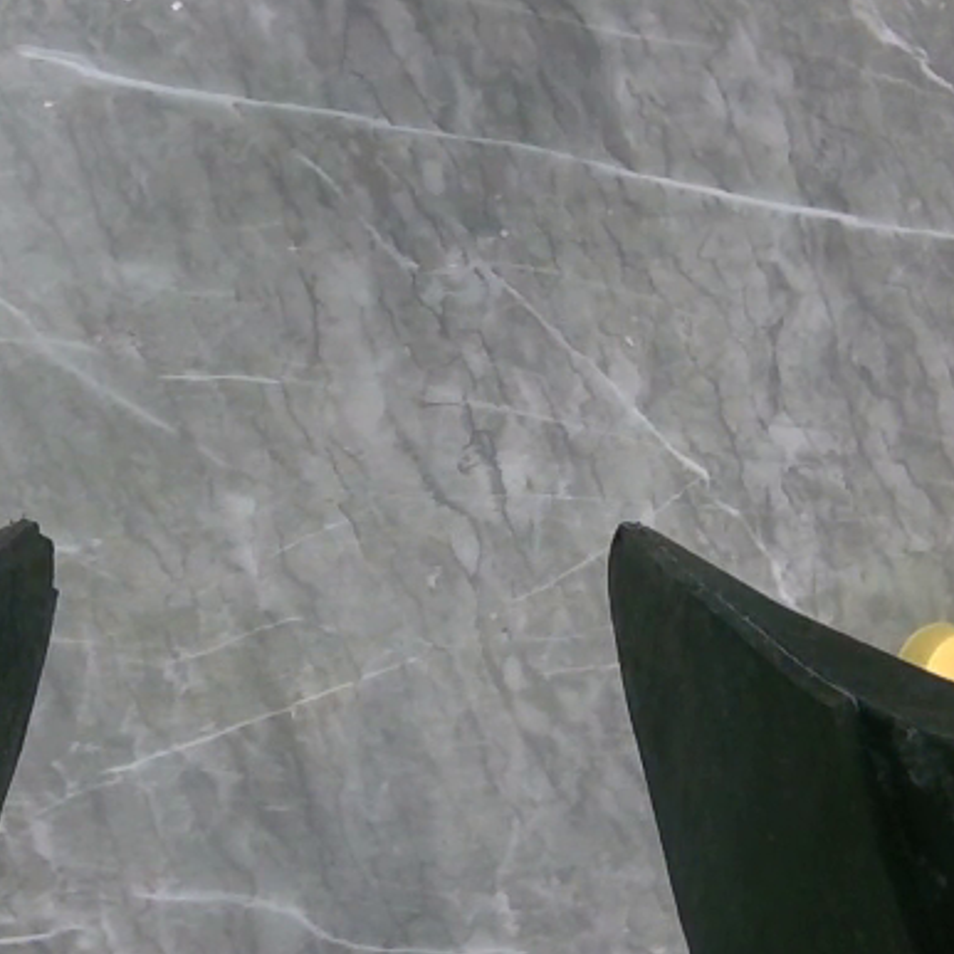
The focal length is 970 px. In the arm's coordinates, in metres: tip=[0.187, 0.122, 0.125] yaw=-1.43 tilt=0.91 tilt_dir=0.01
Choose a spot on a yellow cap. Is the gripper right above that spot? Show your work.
Yellow cap: pixel (950, 651)
Spot straight below the gripper: (274, 509)
Error right in the picture: about 0.201 m
Error up in the picture: about -0.043 m
Picture right, in the arm's axes = (cos(yaw), sin(yaw)) = (cos(-1.43), sin(-1.43)) = (0.140, -0.990)
Picture up, in the arm's axes = (-sin(yaw), cos(yaw)) = (0.990, 0.140)
Move = error right * picture right + error up * picture up = 0.201 * (0.140, -0.990) + (-0.043) * (0.990, 0.140) = (-0.014, -0.205) m
Goal = tip + move = (0.187, 0.122) + (-0.014, -0.205) = (0.173, -0.083) m
Distance to move = sqrt((-0.014)^2 + (-0.205)^2) = 0.205 m
Lined up (within 0.02 m)? 0.205 >= 0.02, so no
